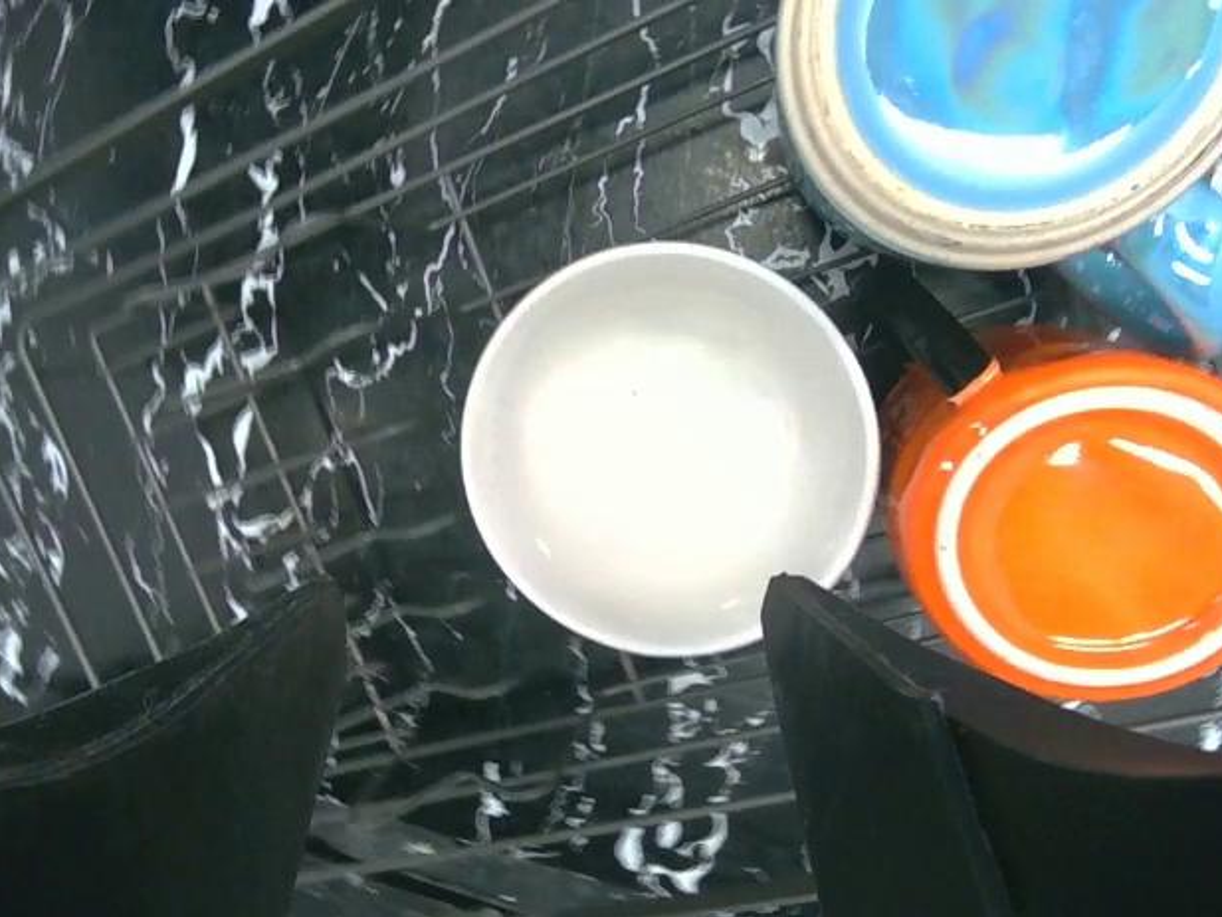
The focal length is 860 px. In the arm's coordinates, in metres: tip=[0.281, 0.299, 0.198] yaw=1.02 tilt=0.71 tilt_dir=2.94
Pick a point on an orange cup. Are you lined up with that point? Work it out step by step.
Orange cup: at (1100, 496)
Spot straight below the gripper: (664, 442)
Offset right in the picture ≈ 0.110 m
Offset up in the picture ≈ 0.004 m
Picture right, in the arm's axes = (cos(yaw), sin(yaw)) = (cos(1.02), sin(1.02)) = (0.523, 0.852)
Picture up, in the arm's axes = (-sin(yaw), cos(yaw)) = (-0.852, 0.523)
Move = offset right × picture right + offset up × picture up = 0.110 × (0.523, 0.852) + 0.004 × (-0.852, 0.523) = (0.054, 0.096) m
Goal = tip + move = (0.281, 0.299) + (0.054, 0.096) = (0.335, 0.395) m
Distance to move = √(0.054² + 0.096²) = 0.110 m
Lined up (within 0.02 m)? 0.110 ≥ 0.02, so no
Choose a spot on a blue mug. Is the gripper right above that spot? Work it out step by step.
Blue mug: at (1013, 129)
Spot straight below the gripper: (664, 442)
Offset right in the picture ≈ 0.079 m
Offset up in the picture ≈ 0.076 m
Picture right, in the arm's axes = (cos(yaw), sin(yaw)) = (cos(1.02), sin(1.02)) = (0.523, 0.852)
Picture up, in the arm's axes = (-sin(yaw), cos(yaw)) = (-0.852, 0.523)
Move = offset right × picture right + offset up × picture up = 0.079 × (0.523, 0.852) + 0.076 × (-0.852, 0.523) = (-0.023, 0.107) m
Goal = tip + move = (0.281, 0.299) + (-0.023, 0.107) = (0.258, 0.406) m
Distance to move = √((-0.023)² + 0.107²) = 0.109 m
Lined up (within 0.02 m)? 0.109 ≥ 0.02, so no
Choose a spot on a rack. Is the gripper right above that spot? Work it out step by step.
Rack: at (212, 325)
Spot straight below the gripper: (664, 442)
Offset right in the picture ≈ -0.195 m
Offset up in the picture ≈ 0.037 m
Picture right, in the arm's axes = (cos(yaw), sin(yaw)) = (cos(1.02), sin(1.02)) = (0.523, 0.852)
Picture up, in the arm's axes = (-sin(yaw), cos(yaw)) = (-0.852, 0.523)
Move = offset right × picture right + offset up × picture up = -0.195 × (0.523, 0.852) + 0.037 × (-0.852, 0.523) = (-0.134, -0.147) m
Goal = tip + move = (0.281, 0.299) + (-0.134, -0.147) = (0.147, 0.152) m
Distance to move = √((-0.134)² + (-0.147)²) = 0.199 m
Lined up (within 0.02 m)? 0.199 ≥ 0.02, so no
